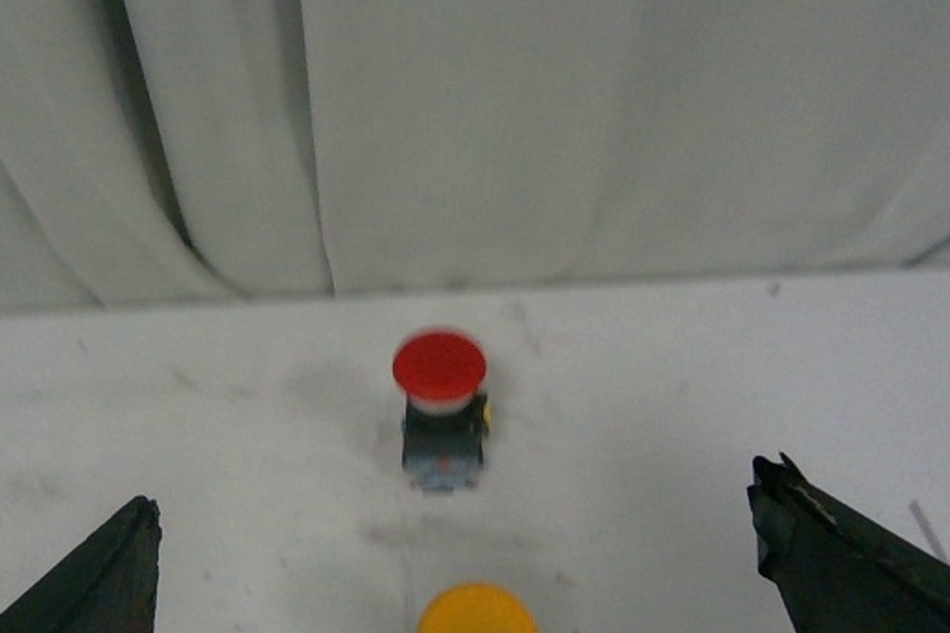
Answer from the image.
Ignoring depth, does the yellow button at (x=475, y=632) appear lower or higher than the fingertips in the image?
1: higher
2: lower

2

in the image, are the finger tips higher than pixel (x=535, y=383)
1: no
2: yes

1

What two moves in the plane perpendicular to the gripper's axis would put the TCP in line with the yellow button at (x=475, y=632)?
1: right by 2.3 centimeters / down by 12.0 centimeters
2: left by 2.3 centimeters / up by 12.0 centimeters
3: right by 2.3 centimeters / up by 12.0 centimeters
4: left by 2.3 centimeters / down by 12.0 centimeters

1

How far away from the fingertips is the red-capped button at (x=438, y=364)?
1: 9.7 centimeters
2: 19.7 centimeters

2

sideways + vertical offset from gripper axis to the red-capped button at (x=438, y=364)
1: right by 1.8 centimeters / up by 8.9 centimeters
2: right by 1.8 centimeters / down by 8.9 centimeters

2

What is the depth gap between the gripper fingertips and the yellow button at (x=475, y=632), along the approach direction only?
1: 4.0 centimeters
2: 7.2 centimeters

2

